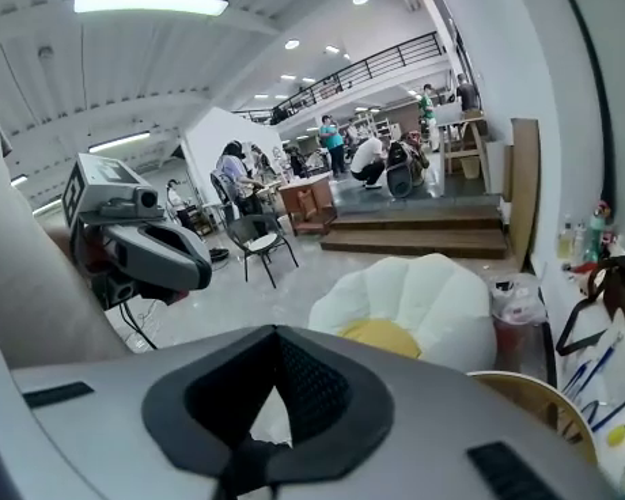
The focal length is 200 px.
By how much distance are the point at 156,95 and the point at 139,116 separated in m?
0.644

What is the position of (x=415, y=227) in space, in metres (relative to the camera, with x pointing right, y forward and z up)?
(1.071, 2.067, 0.214)

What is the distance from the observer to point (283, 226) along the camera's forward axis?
328.3cm

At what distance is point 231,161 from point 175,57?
65.13 inches

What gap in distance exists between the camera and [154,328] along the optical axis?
1.684m

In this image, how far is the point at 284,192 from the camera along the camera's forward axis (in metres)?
2.686

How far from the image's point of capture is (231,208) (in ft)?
7.560

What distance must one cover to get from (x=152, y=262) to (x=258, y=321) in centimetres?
159.6

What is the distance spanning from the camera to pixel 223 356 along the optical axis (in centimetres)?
7.7

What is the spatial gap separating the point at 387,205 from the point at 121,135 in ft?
15.631

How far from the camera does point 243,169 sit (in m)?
2.150

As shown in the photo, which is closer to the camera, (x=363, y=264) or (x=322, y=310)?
(x=322, y=310)

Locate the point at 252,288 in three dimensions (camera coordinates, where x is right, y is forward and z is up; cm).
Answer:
(-61.7, 205.9, -41.1)

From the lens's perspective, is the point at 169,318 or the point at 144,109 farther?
the point at 144,109

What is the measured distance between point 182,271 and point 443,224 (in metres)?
2.252

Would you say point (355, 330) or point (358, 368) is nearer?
point (358, 368)

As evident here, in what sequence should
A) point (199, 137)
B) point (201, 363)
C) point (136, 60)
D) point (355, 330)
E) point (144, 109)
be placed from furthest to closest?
point (199, 137), point (144, 109), point (136, 60), point (355, 330), point (201, 363)

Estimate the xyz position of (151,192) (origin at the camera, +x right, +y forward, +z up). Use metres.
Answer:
(-0.182, 0.184, 0.063)

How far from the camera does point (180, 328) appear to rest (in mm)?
1660

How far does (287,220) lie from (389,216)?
160.4 centimetres

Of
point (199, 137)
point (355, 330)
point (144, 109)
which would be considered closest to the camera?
point (355, 330)

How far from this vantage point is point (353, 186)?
3.628 m

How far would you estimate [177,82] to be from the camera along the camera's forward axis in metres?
2.090
